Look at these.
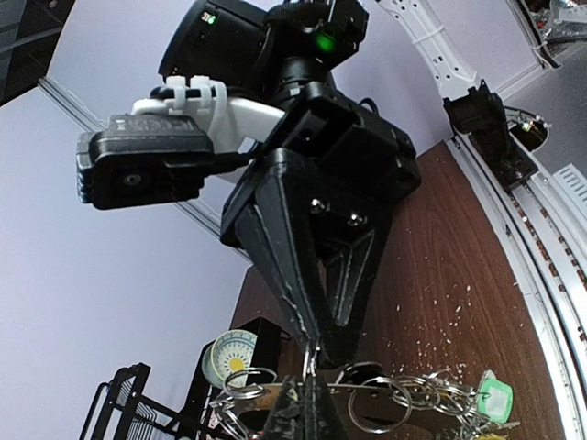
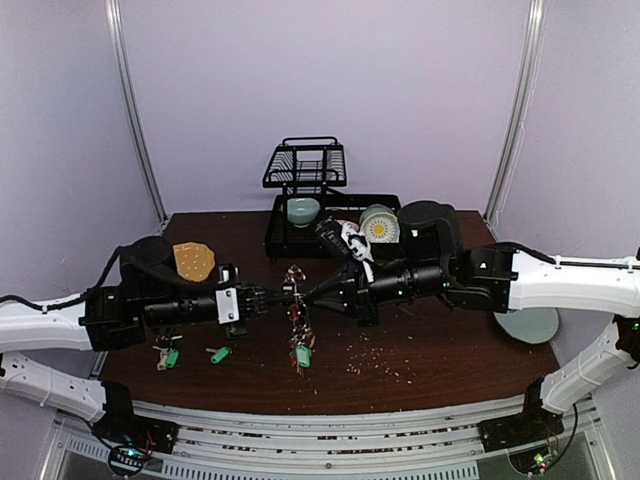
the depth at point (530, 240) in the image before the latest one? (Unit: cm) 33.8
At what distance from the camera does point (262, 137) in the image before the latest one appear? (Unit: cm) 13.7
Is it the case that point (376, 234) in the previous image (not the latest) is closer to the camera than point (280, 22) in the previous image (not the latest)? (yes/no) Yes
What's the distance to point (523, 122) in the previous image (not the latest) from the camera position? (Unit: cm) 45.3
